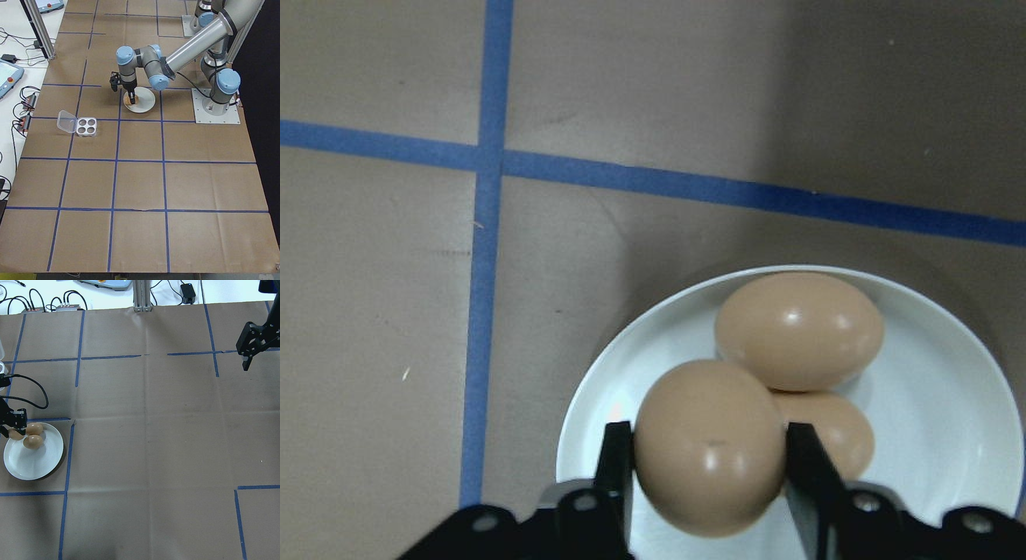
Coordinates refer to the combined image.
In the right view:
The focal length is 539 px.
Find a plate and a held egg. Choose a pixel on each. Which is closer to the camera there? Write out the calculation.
Plate: at (962, 409), depth ≈ 21.3 cm
Held egg: at (710, 457), depth ≈ 13.5 cm
Compare the depths: 13.5 < 21.3
Closer to the camera: held egg
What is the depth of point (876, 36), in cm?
18.8
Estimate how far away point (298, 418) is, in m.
0.238
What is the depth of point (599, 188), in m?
0.206
